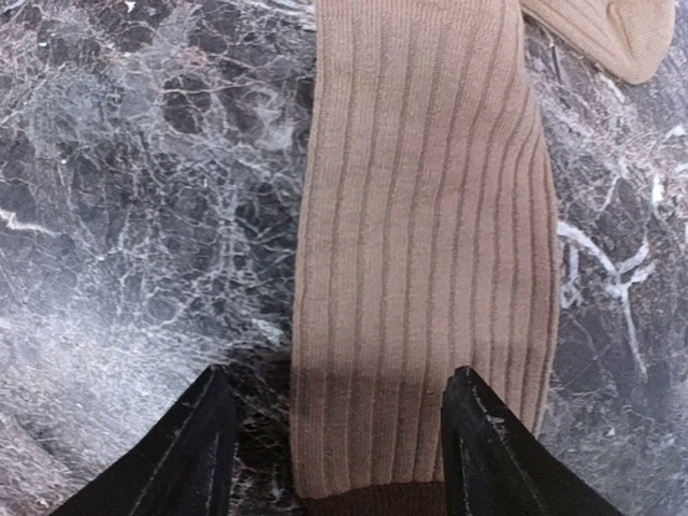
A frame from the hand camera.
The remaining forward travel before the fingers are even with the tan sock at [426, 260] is 32 mm.
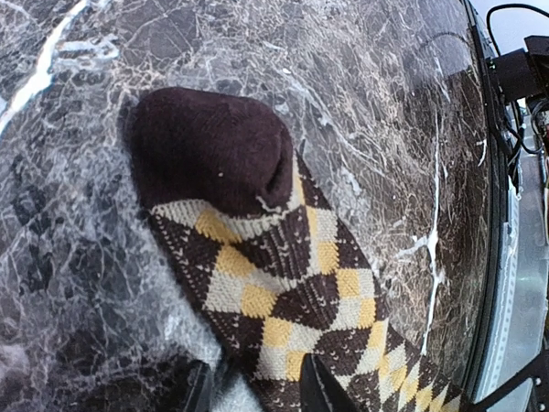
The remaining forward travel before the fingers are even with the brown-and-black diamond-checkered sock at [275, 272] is 18 mm.
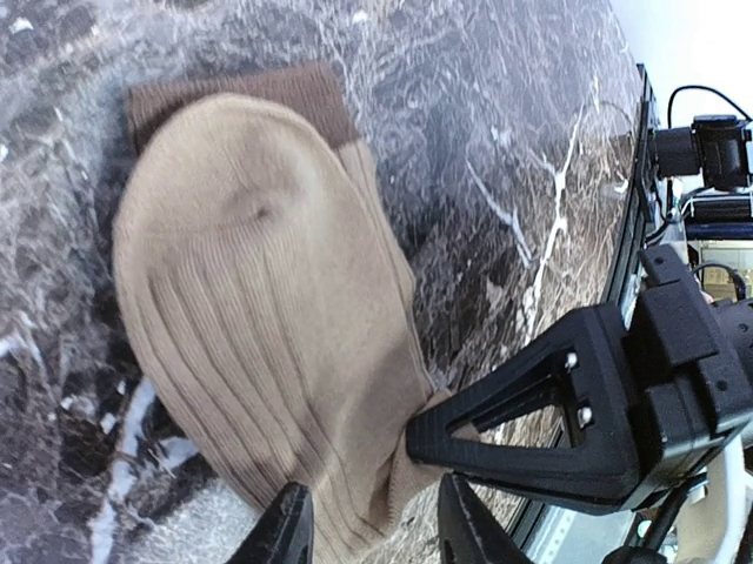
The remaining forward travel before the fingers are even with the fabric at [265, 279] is 30 mm.
